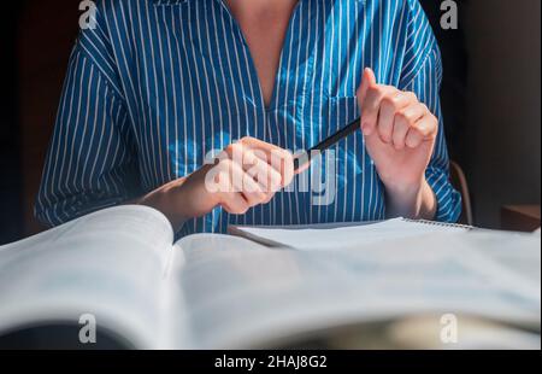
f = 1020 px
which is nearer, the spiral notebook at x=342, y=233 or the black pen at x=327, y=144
The spiral notebook

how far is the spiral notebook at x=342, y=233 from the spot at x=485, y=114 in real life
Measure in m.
0.450 m

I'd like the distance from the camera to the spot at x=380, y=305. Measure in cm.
73.1 cm

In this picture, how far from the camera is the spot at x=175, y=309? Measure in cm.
75.8 cm

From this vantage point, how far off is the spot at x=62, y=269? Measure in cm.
77.2 cm

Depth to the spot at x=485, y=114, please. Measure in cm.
131.8 cm

